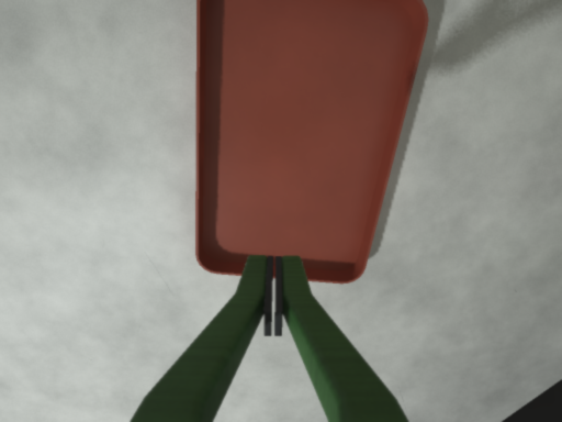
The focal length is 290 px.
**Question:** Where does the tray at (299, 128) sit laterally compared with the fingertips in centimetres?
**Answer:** 1.8 centimeters to the right

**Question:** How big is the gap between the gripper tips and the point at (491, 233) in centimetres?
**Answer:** 24.2 centimeters

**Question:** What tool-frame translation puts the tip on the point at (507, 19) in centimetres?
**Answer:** 16.1 centimeters to the right, 11.9 centimeters up, 12.7 centimeters forward

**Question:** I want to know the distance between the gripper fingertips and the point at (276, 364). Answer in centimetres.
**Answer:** 24.5 centimeters

